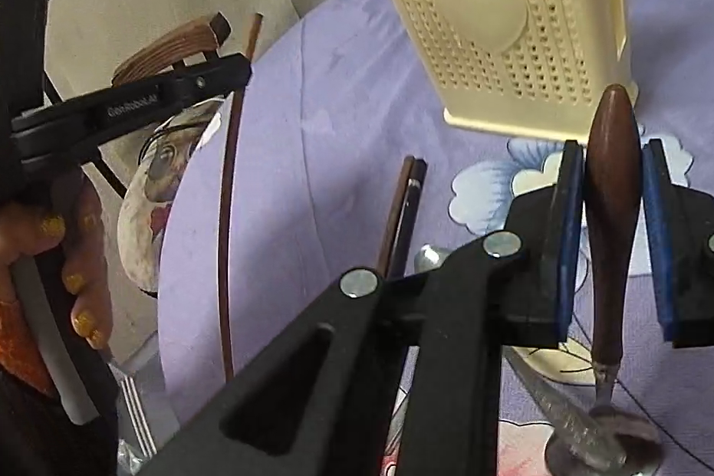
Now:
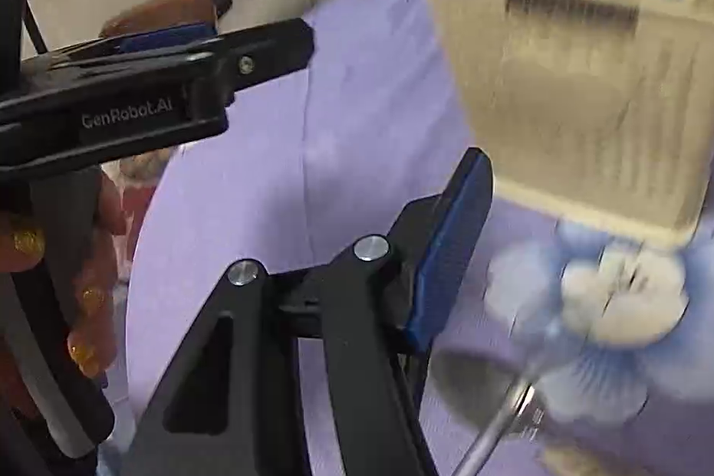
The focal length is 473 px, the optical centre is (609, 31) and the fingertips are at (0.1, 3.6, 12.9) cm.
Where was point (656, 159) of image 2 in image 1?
[565, 59]
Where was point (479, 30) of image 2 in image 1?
out of view
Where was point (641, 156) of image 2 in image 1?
[553, 60]
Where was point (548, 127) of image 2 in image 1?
[482, 56]
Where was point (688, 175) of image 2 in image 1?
[596, 69]
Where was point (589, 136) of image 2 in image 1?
[512, 55]
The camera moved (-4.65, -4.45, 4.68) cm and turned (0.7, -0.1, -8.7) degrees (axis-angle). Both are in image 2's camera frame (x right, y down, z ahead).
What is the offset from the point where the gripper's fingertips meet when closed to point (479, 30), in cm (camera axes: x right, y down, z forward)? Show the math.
Same point in image 1: out of view, so can't triangulate
Depth by eye ~ 19.6 cm
Right of the camera = (x - centre x) * depth / focal length = (479 - 609) * 19.6 / 473 = -5.4 cm
Down from the camera = (y - centre y) * depth / focal length = (30 - 31) * 19.6 / 473 = 0.0 cm
Offset = (right, down, depth) - fingertips = (-5.4, 0.0, 19.6) - (0.1, 3.6, 12.9) = (-5.5, -3.6, 6.7) cm
If I closed now, would that point be between the fingertips? no
